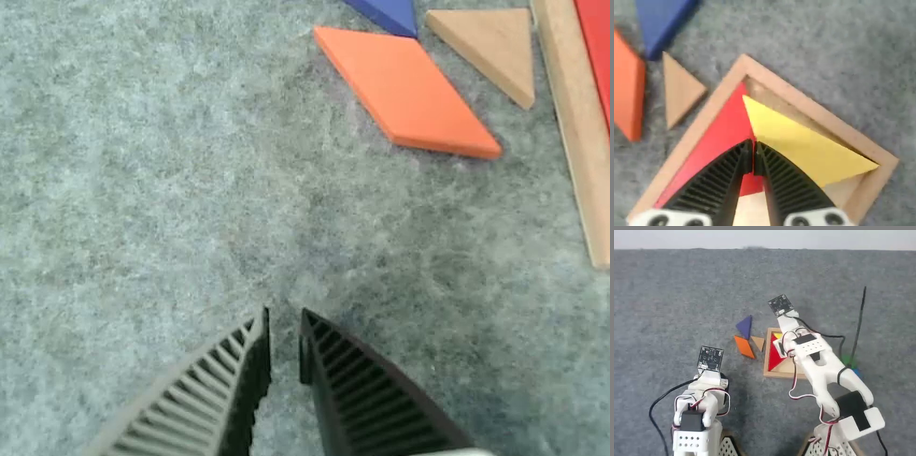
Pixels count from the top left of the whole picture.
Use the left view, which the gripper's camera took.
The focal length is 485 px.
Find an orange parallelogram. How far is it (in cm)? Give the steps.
Pixel: (409, 91)
Edge pixels: (374, 117), (437, 67)
Span in the image = √((437 - 374)² + (117 - 67)²) = 80 px
Actual span ≈ 2.6 cm
Depth = focal length × actual span / span in the image = 485 × 2.6 / 80 = 15.8 cm
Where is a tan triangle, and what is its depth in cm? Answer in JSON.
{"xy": [495, 49], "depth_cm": 15.9}
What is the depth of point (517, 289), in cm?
14.4
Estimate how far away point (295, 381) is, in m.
0.14
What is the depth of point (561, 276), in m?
0.14
